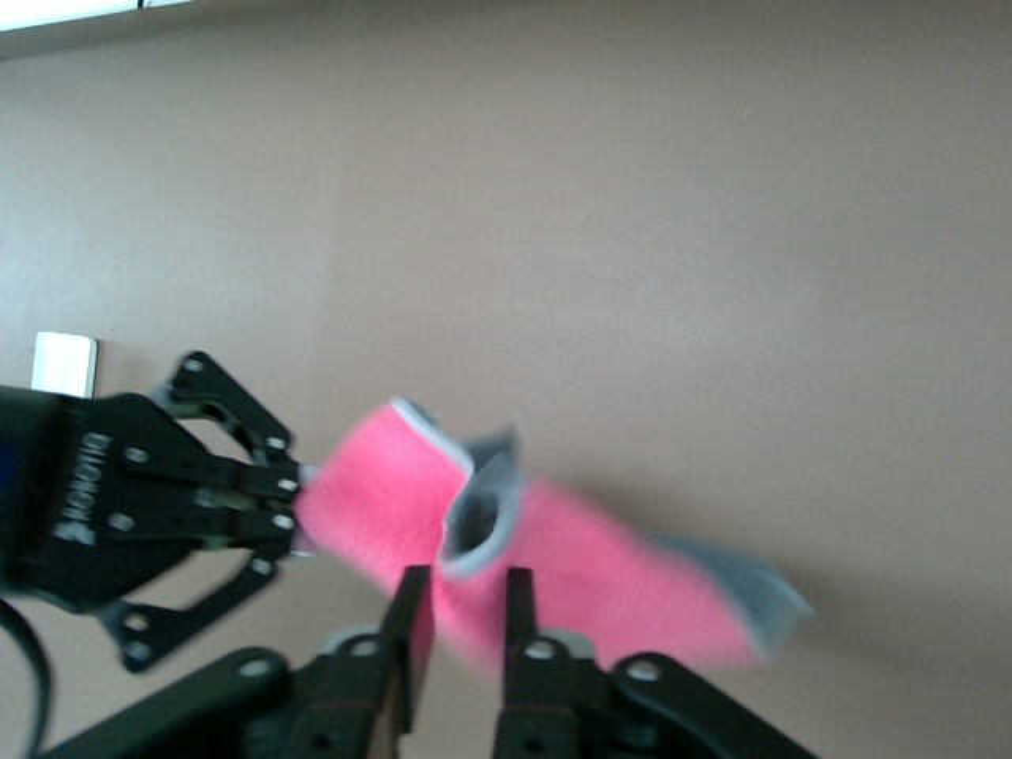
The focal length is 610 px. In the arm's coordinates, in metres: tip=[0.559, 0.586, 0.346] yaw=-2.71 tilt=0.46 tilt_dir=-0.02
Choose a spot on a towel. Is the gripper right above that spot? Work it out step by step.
Towel: pixel (552, 570)
Going straight down, the gripper lands at: (476, 600)
Gap right in the picture ≈ 0.007 m
Gap up in the picture ≈ 0.000 m
Picture right, in the arm's axes = (cos(yaw), sin(yaw)) = (cos(-2.71), sin(-2.71)) = (-0.908, -0.418)
Picture up, in the arm's axes = (-sin(yaw), cos(yaw)) = (0.418, -0.908)
Move = gap right × picture right + gap up × picture up = 0.007 × (-0.908, -0.418) + 0.000 × (0.418, -0.908) = (-0.006, -0.003) m
New position = tip + move = (0.559, 0.586) + (-0.006, -0.003) = (0.553, 0.583) m
Length of the move = √((-0.006)² + (-0.003)²) = 0.007 m
Lined up (within 0.02 m)? 0.007 < 0.02, so yes
